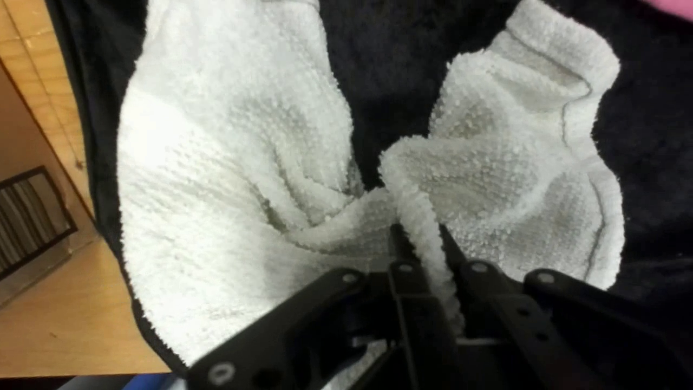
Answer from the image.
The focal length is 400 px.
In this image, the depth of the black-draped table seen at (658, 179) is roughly 0.169 metres.
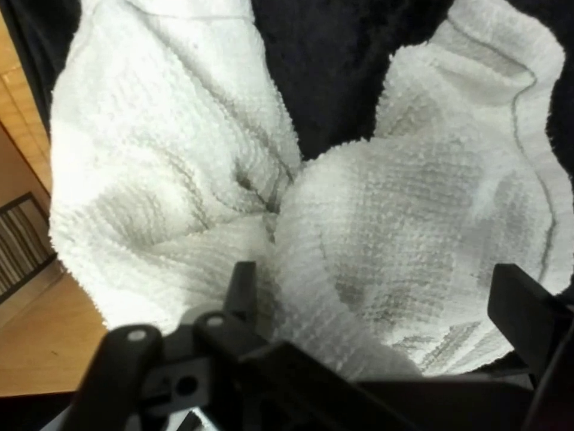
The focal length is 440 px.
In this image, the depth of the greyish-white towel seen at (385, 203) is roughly 0.155 metres.
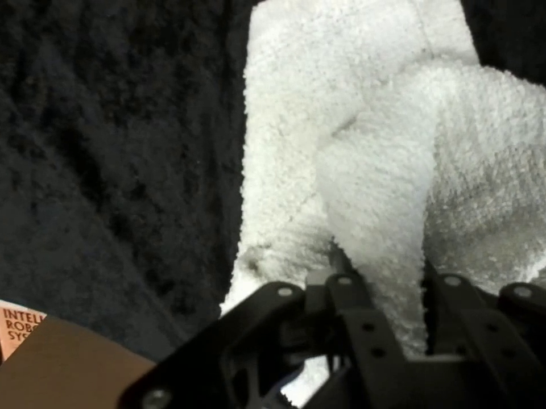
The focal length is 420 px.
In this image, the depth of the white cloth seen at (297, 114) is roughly 0.148 metres.
